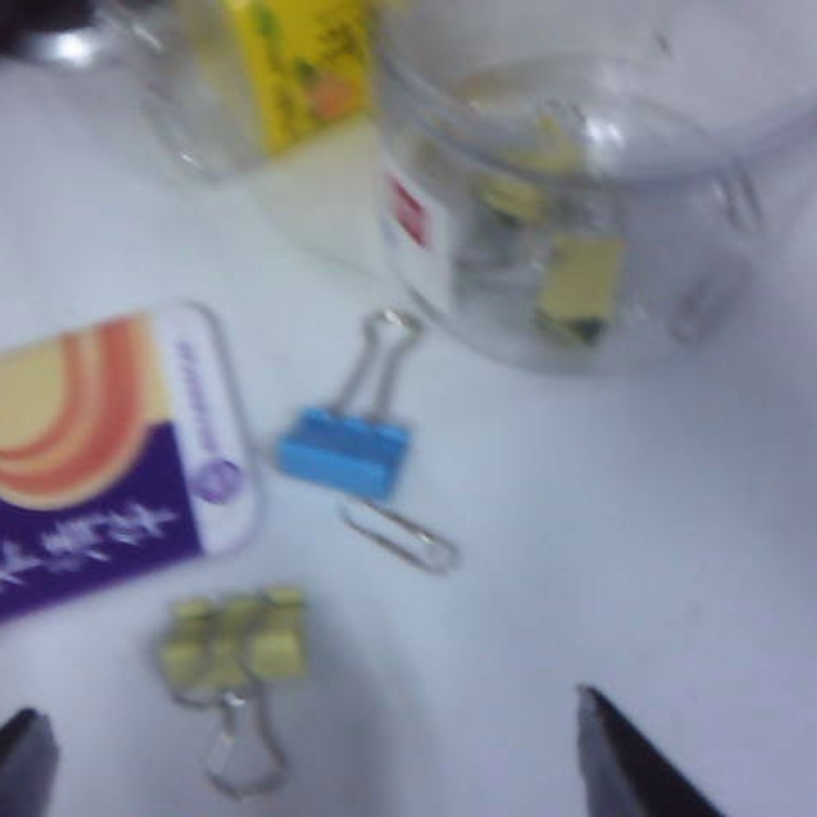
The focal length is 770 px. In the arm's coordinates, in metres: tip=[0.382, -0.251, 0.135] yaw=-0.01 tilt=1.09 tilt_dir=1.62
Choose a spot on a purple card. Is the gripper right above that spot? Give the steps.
Purple card: at (31, 485)
Where the gripper would land: (361, 785)
Error right in the image ~ -0.074 m
Error up in the image ~ 0.058 m
Image right, in the arm's axes = (cos(yaw), sin(yaw)) = (cos(-0.01), sin(-0.01)) = (1.000, -0.010)
Image up, in the arm's axes = (-sin(yaw), cos(yaw)) = (0.010, 1.000)
Move = error right * image right + error up * image up = -0.074 * (1.000, -0.010) + 0.058 * (0.010, 1.000) = (-0.073, 0.059) m
Goal = tip + move = (0.382, -0.251) + (-0.073, 0.059) = (0.309, -0.192) m
Distance to move = sqrt((-0.073)**2 + 0.059**2) = 0.094 m
Lined up (within 0.02 m)? 0.094 >= 0.02, so no
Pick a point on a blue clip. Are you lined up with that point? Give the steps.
Blue clip: at (342, 451)
Where the gripper would land: (361, 785)
Error right in the image ~ -0.005 m
Error up in the image ~ 0.062 m
Image right, in the arm's axes = (cos(yaw), sin(yaw)) = (cos(-0.01), sin(-0.01)) = (1.000, -0.010)
Image up, in the arm's axes = (-sin(yaw), cos(yaw)) = (0.010, 1.000)
Move = error right * image right + error up * image up = -0.005 * (1.000, -0.010) + 0.062 * (0.010, 1.000) = (-0.004, 0.062) m
Goal = tip + move = (0.382, -0.251) + (-0.004, 0.062) = (0.378, -0.189) m
Distance to move = sqrt((-0.004)**2 + 0.062**2) = 0.062 m
Lined up (within 0.02 m)? 0.062 >= 0.02, so no
